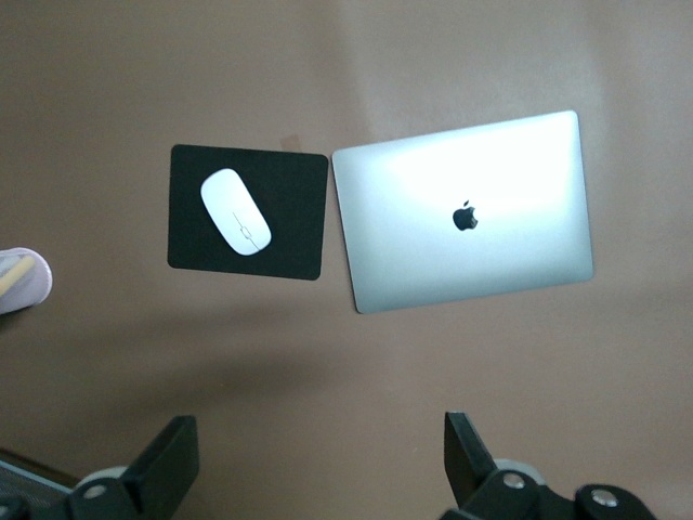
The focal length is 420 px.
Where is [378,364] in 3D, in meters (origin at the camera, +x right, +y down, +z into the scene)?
(0.038, 0.133, 0.558)

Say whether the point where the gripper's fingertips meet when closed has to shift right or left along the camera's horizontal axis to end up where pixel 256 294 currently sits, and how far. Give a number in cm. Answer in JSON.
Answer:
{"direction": "left", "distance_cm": 11.4}

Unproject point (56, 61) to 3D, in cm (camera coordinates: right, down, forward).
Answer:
(-37.6, -26.1, 53.4)

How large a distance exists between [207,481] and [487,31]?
2.297 ft

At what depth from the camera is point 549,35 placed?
19.70 inches

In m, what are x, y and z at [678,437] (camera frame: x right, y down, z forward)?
(0.432, 0.227, 0.547)

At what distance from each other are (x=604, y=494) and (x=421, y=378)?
474mm

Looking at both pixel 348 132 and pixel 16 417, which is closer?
pixel 348 132

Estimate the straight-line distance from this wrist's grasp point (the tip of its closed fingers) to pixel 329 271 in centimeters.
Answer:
38.7

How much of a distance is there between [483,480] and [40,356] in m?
0.67

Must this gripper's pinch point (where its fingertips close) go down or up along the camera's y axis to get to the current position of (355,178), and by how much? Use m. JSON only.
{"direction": "up", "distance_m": 0.170}

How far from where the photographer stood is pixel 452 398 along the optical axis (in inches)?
21.96

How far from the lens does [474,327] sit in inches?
21.47

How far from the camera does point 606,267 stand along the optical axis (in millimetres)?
528

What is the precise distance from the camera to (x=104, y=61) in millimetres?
531

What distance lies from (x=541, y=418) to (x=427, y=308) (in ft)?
0.70

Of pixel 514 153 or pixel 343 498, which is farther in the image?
pixel 343 498

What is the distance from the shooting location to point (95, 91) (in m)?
0.54

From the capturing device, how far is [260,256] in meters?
0.55

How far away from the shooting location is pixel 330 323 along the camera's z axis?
555 mm

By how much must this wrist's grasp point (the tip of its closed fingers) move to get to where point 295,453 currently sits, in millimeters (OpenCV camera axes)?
(-66, 199, 414)

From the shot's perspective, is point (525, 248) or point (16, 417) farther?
point (16, 417)

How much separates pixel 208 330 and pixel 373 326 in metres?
0.22

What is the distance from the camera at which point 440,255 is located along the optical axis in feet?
1.75

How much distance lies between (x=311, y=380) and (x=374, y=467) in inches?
5.89
